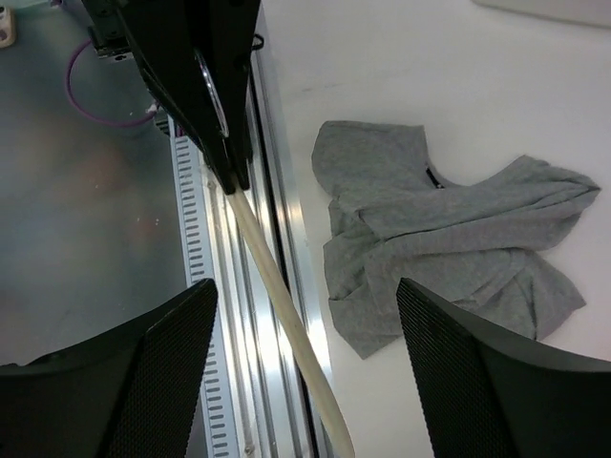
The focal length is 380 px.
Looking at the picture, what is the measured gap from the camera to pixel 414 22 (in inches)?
21.28

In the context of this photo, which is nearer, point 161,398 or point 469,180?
point 161,398

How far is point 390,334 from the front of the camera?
448 millimetres

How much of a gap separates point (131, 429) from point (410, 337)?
8.8cm

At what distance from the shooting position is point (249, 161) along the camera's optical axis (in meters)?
0.535

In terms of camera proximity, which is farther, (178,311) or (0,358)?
(0,358)

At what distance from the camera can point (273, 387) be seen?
47.6 cm

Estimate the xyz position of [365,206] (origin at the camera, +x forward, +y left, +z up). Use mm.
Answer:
(417, -62, 29)

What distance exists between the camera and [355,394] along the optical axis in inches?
18.30

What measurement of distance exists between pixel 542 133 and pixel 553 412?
54.1 cm

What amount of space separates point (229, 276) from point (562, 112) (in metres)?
0.498

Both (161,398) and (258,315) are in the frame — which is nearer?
(161,398)

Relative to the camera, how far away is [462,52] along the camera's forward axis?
52.5 cm

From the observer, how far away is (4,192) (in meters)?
0.567

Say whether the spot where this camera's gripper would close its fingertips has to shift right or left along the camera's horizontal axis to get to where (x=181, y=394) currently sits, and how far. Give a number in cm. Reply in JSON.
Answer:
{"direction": "left", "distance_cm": 3.5}

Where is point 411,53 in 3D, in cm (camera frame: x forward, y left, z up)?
(53.3, -14.7, 25.7)

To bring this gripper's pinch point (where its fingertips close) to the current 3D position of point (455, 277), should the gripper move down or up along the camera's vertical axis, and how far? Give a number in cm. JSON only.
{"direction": "down", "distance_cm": 3.0}

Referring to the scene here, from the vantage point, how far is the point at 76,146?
0.567 m

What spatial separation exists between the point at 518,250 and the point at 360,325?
205mm

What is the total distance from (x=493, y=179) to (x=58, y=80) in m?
0.672

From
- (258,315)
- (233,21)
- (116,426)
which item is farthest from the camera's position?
(258,315)

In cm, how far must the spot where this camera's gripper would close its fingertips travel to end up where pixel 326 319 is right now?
34.9

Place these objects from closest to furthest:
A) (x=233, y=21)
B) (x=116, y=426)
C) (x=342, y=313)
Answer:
(x=116, y=426) < (x=233, y=21) < (x=342, y=313)

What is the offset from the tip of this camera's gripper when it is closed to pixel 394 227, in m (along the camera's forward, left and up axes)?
(0.274, -0.098, 0.026)

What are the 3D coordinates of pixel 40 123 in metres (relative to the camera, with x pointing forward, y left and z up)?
(0.581, 0.423, 0.172)

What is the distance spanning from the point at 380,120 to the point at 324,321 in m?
0.285

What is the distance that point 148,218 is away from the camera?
0.533 m
